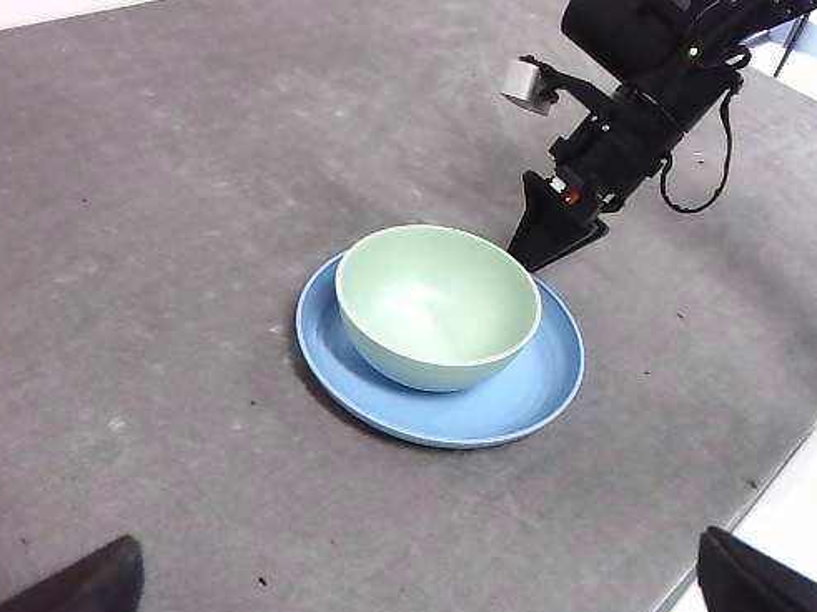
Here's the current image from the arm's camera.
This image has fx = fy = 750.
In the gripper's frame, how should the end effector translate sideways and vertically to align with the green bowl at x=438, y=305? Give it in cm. right 1.0, then down 7.8
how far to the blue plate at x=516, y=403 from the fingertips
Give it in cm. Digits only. 38.7
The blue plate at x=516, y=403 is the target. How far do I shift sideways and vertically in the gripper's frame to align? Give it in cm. right 6.1, then down 12.6
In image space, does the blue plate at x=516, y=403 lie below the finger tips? no
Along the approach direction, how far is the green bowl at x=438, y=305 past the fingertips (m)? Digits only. 0.435
